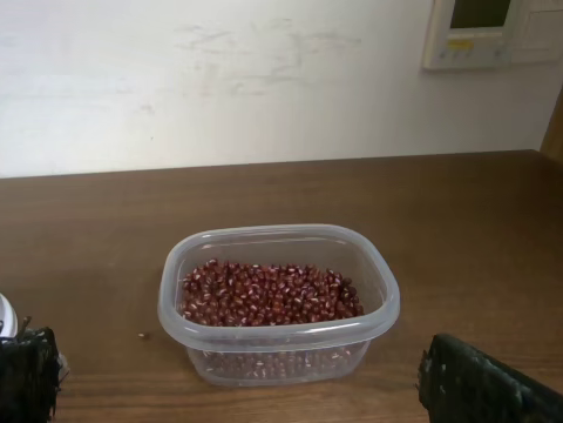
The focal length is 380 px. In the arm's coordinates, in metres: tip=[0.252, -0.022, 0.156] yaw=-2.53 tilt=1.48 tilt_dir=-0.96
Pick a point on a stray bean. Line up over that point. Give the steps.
Stray bean: pixel (144, 335)
Spot straight below the gripper: below the image
Error right in the image ~ -0.093 m
Error up in the image ~ 0.160 m
Image right, in the arm's axes = (cos(yaw), sin(yaw)) = (cos(-2.53), sin(-2.53)) = (-0.819, -0.574)
Image up, in the arm's axes = (-sin(yaw), cos(yaw)) = (0.574, -0.819)
Move = error right * image right + error up * image up = -0.093 * (-0.819, -0.574) + 0.160 * (0.574, -0.819) = (0.168, -0.078) m
Target = tip + move = (0.252, -0.022) + (0.168, -0.078) = (0.420, -0.100) m
Distance to move = sqrt(0.168**2 + (-0.078)**2) = 0.185 m
Lined up to begin with (within 0.02 m)? 0.185 >= 0.02, so no
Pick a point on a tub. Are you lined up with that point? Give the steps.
Tub: pixel (278, 342)
Spot straight below the gripper: below the image
Error right in the image ~ 0.015 m
Error up in the image ~ 0.091 m
Image right, in the arm's axes = (cos(yaw), sin(yaw)) = (cos(-2.53), sin(-2.53)) = (-0.819, -0.574)
Image up, in the arm's axes = (-sin(yaw), cos(yaw)) = (0.574, -0.819)
Move = error right * image right + error up * image up = 0.015 * (-0.819, -0.574) + 0.091 * (0.574, -0.819) = (0.040, -0.083) m
Target = tip + move = (0.252, -0.022) + (0.040, -0.083) = (0.292, -0.105) m
Distance to move = sqrt(0.040**2 + (-0.083)**2) = 0.092 m
Lined up (within 0.02 m)? 0.092 >= 0.02, so no
